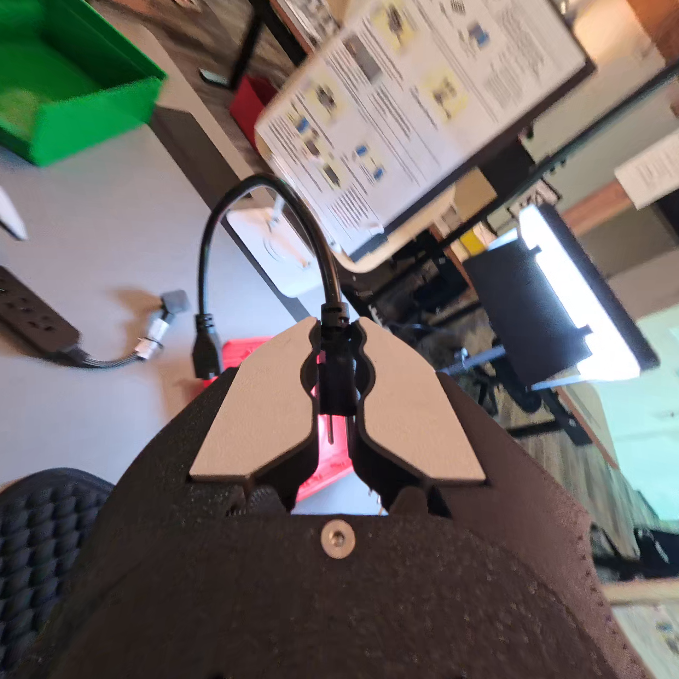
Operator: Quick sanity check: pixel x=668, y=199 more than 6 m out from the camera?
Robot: No
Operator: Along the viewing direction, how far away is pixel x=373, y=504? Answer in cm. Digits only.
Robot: 52.3
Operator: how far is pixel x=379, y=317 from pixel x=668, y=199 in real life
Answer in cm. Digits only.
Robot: 444.2
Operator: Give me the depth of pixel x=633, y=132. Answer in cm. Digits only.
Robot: 362.1
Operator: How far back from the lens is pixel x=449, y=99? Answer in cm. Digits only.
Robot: 44.7
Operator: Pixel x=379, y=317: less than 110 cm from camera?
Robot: No
